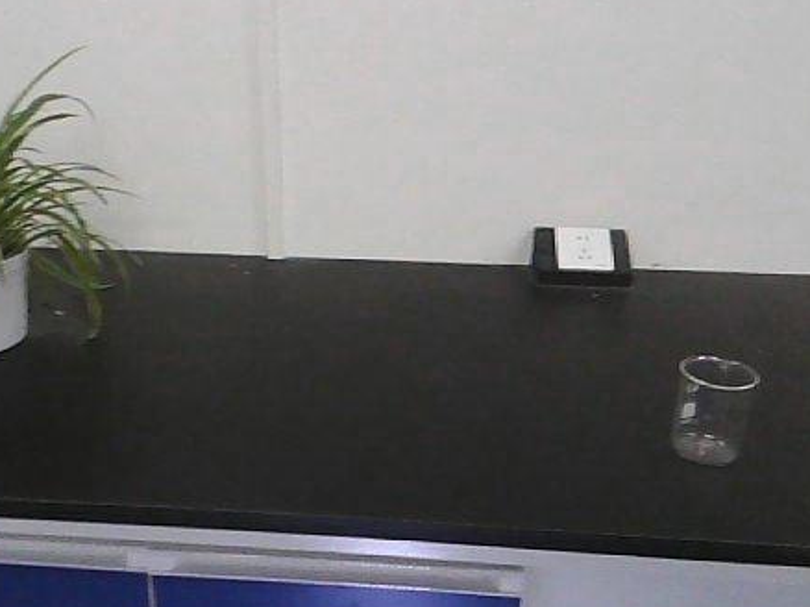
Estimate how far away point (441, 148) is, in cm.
144.8
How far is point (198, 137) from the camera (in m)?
1.467
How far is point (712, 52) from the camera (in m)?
1.362
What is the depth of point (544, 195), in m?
1.468
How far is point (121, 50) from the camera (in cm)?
142.7
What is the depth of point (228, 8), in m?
1.386
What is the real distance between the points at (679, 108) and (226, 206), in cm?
73.2
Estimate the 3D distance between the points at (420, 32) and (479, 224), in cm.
31.4
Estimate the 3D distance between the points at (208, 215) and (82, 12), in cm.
36.5
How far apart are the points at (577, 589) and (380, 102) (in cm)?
79.9
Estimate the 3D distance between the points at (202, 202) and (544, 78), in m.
0.579
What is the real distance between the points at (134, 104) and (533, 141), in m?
0.638
